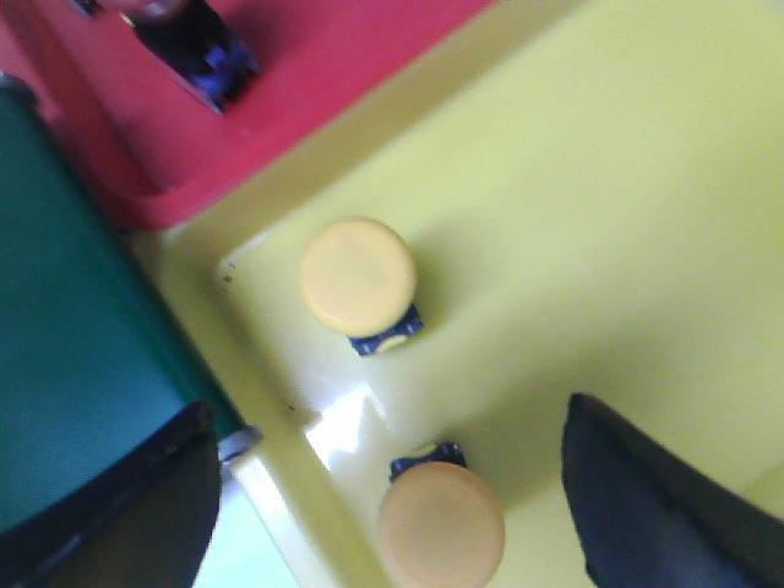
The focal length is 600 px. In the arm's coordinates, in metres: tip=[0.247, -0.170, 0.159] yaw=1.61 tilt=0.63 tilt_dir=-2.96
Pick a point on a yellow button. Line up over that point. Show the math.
Yellow button: pixel (358, 272)
Going straight down, the gripper lands at: (433, 442)
Error right in the picture ≈ -0.020 m
Error up in the picture ≈ 0.053 m
Picture right, in the arm's axes = (cos(yaw), sin(yaw)) = (cos(1.61), sin(1.61)) = (-0.039, 0.999)
Picture up, in the arm's axes = (-sin(yaw), cos(yaw)) = (-0.999, -0.039)
Move = error right * picture right + error up * picture up = -0.020 * (-0.039, 0.999) + 0.053 * (-0.999, -0.039) = (-0.052, -0.022) m
Goal = tip + move = (0.247, -0.170) + (-0.052, -0.022) = (0.195, -0.192) m
Length of the move = sqrt((-0.052)^2 + (-0.022)^2) = 0.056 m
Lined up to begin with (within 0.02 m)? 0.056 >= 0.02, so no
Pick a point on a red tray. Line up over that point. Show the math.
Red tray: pixel (156, 156)
Going straight down, the gripper lands at: (433, 442)
Error right in the picture ≈ -0.126 m
Error up in the picture ≈ 0.132 m
Picture right, in the arm's axes = (cos(yaw), sin(yaw)) = (cos(1.61), sin(1.61)) = (-0.039, 0.999)
Picture up, in the arm's axes = (-sin(yaw), cos(yaw)) = (-0.999, -0.039)
Move = error right * picture right + error up * picture up = -0.126 * (-0.039, 0.999) + 0.132 * (-0.999, -0.039) = (-0.127, -0.131) m
Goal = tip + move = (0.247, -0.170) + (-0.127, -0.131) = (0.120, -0.301) m
Length of the move = sqrt((-0.127)^2 + (-0.131)^2) = 0.182 m
Lined up to begin with (within 0.02 m)? 0.182 >= 0.02, so no
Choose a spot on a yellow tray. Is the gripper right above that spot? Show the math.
Yellow tray: pixel (572, 164)
Going straight down, the gripper lands at: (433, 442)
Error right in the picture ≈ 0.065 m
Error up in the picture ≈ 0.120 m
Picture right, in the arm's axes = (cos(yaw), sin(yaw)) = (cos(1.61), sin(1.61)) = (-0.039, 0.999)
Picture up, in the arm's axes = (-sin(yaw), cos(yaw)) = (-0.999, -0.039)
Move = error right * picture right + error up * picture up = 0.065 * (-0.039, 0.999) + 0.120 * (-0.999, -0.039) = (-0.122, 0.060) m
Goal = tip + move = (0.247, -0.170) + (-0.122, 0.060) = (0.125, -0.110) m
Length of the move = sqrt((-0.122)^2 + 0.060^2) = 0.136 m
Lined up (within 0.02 m)? 0.136 >= 0.02, so no
